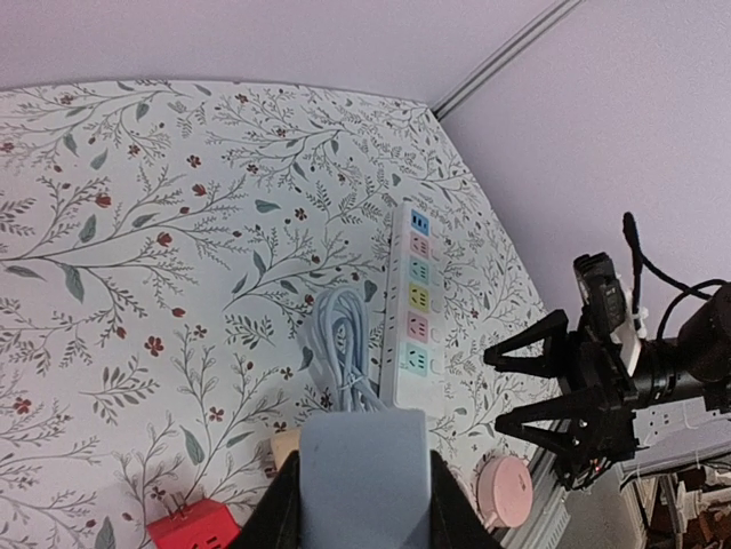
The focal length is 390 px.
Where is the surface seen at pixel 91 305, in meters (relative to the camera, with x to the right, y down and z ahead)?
(-0.229, 0.031, 0.275)

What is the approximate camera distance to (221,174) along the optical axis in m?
0.416

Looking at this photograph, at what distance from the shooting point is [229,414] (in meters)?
0.313

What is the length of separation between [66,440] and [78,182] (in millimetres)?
237

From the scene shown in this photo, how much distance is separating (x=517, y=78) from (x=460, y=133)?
19.6 cm

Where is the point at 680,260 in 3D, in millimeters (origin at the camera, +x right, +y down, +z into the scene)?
(637, -18, 602)

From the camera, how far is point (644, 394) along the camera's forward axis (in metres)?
0.238

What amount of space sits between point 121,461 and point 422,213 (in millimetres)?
491

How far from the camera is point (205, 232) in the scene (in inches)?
14.74

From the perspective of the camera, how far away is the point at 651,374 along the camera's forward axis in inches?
9.38

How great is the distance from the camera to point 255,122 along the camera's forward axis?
483 mm

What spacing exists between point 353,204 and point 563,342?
13.05 inches

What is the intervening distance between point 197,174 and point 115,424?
0.886 ft

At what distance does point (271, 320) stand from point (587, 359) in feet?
0.949

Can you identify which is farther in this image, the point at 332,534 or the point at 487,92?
the point at 487,92

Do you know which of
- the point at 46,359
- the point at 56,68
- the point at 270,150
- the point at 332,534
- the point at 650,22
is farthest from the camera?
the point at 650,22

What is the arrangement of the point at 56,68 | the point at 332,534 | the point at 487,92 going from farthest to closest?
the point at 487,92
the point at 56,68
the point at 332,534

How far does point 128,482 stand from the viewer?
0.235 m

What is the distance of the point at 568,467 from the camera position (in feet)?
1.851

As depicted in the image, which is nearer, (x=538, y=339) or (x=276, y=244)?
(x=538, y=339)

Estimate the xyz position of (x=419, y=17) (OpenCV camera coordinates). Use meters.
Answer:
(0.094, -0.411, 0.544)

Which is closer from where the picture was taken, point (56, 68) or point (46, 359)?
point (46, 359)

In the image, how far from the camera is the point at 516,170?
2.664ft
